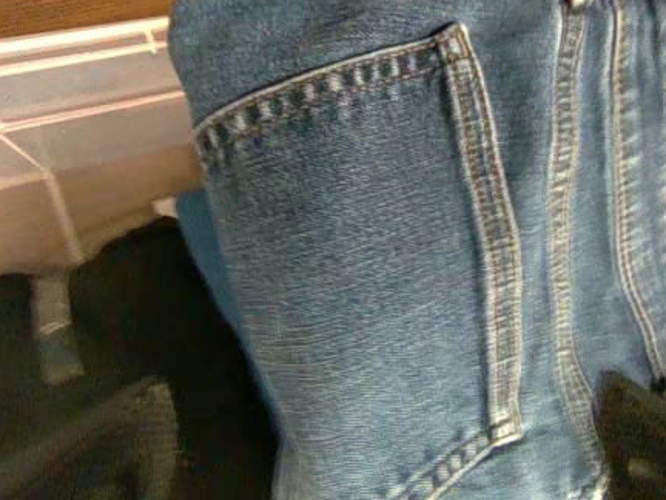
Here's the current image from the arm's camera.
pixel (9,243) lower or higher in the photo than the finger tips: Higher.
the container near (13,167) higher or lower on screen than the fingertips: Higher.
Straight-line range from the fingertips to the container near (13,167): 0.23 metres.
